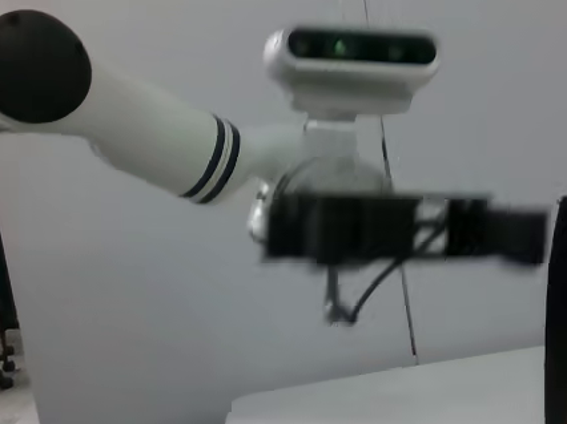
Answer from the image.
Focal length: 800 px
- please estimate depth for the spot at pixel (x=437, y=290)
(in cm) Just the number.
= 85.2
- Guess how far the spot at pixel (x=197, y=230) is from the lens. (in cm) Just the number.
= 84.7
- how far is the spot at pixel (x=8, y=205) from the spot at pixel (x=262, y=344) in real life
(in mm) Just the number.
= 298
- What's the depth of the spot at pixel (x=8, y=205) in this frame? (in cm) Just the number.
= 84.6
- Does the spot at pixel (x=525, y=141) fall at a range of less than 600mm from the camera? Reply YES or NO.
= NO
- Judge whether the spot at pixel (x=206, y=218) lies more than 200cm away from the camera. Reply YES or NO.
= NO
